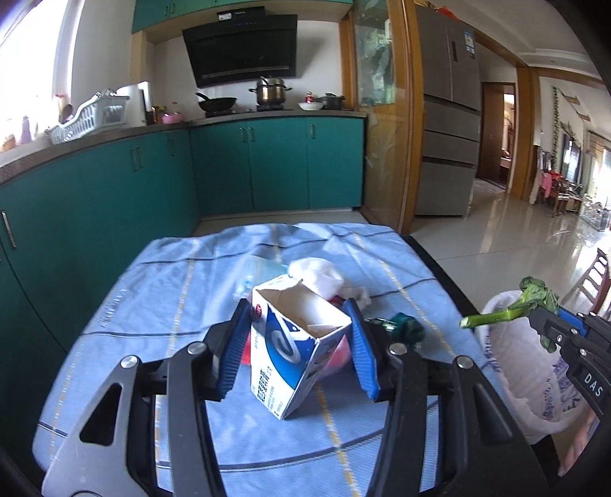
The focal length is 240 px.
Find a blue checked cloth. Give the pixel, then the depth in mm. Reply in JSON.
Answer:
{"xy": [153, 298], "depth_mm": 301}

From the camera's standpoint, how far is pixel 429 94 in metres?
1.231

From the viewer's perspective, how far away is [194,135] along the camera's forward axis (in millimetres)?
1431

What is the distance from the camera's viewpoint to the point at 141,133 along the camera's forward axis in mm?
821

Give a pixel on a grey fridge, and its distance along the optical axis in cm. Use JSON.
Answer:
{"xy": [451, 115], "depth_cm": 129.7}

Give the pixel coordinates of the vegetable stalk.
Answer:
[497, 315]

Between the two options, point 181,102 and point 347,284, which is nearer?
point 347,284

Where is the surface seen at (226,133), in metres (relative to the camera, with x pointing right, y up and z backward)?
(-0.489, 0.782, -1.457)

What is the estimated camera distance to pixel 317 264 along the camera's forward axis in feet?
0.847

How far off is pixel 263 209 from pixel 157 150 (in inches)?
36.38

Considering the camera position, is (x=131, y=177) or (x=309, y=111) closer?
(x=131, y=177)

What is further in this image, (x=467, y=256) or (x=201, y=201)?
(x=201, y=201)

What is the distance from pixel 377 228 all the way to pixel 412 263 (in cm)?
14.2

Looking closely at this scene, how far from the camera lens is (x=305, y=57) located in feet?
5.292

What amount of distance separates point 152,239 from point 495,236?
8.011 ft

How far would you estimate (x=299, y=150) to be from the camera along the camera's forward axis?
1568 mm

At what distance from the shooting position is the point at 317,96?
179.2 centimetres

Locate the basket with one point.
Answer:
(516, 363)

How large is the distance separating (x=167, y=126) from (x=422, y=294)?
1426 mm

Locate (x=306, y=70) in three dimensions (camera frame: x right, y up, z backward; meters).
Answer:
(0.087, 1.570, -1.678)

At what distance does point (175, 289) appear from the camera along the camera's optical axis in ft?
1.057
